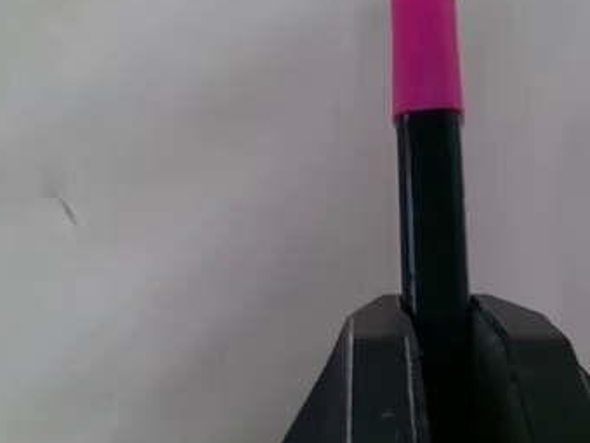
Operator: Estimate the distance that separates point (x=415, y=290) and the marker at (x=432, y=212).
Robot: I get 1.1 centimetres.
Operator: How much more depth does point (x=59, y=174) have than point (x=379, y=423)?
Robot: The gap is 5.9 centimetres.
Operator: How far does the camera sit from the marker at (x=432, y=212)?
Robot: About 9.1 centimetres from the camera.
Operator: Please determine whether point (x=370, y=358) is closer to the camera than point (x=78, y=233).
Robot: yes
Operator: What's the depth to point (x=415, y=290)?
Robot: Roughly 8.8 centimetres.
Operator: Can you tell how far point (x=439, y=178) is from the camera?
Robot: It's about 9.2 centimetres away.
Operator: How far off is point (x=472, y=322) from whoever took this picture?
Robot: Somewhere near 8.6 centimetres.
